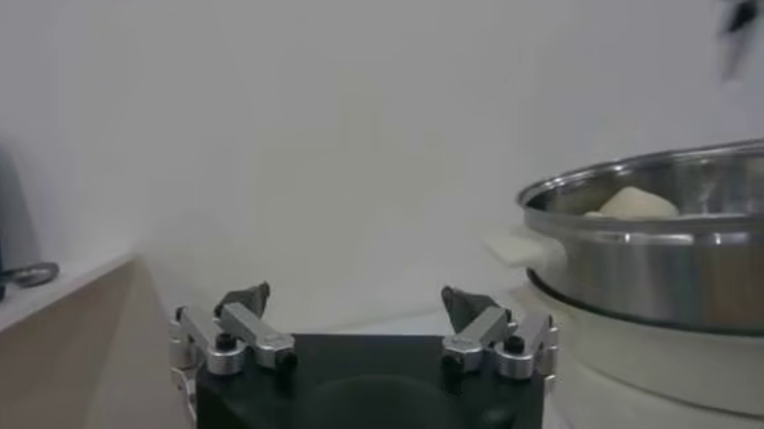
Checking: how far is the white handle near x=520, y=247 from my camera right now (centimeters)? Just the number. 36.4
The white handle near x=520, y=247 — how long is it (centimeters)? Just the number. 7.0
